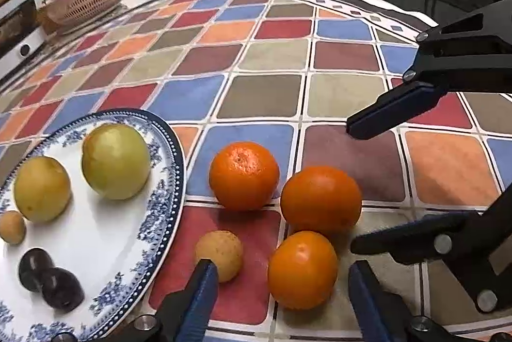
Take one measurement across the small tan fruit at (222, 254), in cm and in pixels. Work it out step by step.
Physical span ≈ 2.5 cm
Edges: (200, 238), (240, 268)
Span in pixels = √((240 − 200)² + (268 − 238)²) = 50 px
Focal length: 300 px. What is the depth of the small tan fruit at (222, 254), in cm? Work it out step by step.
Distance from the camera = focal length × physical span / span in pixels = 300 × 2.5 / 50 = 15.0 cm
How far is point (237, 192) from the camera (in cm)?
15.8
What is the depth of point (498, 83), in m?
0.100
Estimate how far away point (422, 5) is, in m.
1.077
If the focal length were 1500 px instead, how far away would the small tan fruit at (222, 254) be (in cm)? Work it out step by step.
Distance from the camera = focal length × physical span / span in pixels = 1500 × 2.5 / 50 = 75.0 cm
